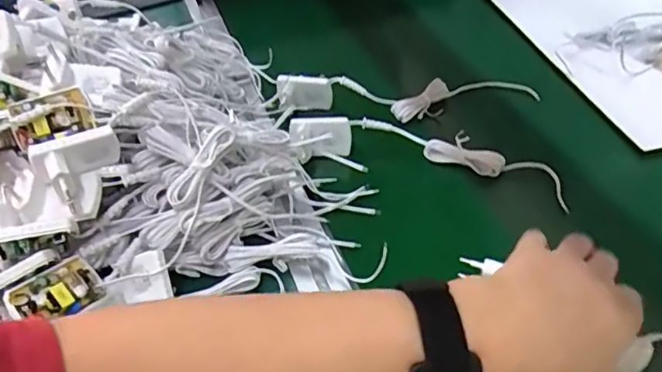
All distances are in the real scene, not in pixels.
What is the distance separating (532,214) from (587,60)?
10.65 inches

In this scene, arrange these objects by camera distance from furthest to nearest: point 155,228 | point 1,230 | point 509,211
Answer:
point 509,211 → point 155,228 → point 1,230

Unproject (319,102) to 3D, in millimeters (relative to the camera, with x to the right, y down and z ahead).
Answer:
(-13, -95, 640)

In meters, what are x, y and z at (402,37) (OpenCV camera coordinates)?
(0.121, -0.251, 0.951)

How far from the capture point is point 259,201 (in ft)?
1.565

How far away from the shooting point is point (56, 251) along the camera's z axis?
40.9cm

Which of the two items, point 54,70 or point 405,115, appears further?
point 405,115

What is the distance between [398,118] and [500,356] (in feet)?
1.228

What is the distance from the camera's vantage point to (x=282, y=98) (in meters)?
0.609

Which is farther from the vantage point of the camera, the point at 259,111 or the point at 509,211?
the point at 259,111

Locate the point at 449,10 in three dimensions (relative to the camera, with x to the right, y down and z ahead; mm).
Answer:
(194, -286, 917)

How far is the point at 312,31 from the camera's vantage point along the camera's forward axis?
0.957 m

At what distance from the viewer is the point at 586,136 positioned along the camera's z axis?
57.1 cm

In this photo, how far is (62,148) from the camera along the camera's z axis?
40.0 centimetres

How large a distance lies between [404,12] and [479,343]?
773 millimetres

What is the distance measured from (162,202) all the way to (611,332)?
33.4 centimetres

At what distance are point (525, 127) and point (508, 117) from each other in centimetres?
2.2

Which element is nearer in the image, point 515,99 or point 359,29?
point 515,99

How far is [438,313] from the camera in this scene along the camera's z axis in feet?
0.877

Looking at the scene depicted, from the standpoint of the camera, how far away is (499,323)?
0.270 metres

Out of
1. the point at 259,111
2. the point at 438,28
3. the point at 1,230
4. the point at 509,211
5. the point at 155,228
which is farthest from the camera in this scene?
the point at 438,28

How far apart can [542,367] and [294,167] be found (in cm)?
29.3

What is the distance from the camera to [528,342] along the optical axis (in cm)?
27.2
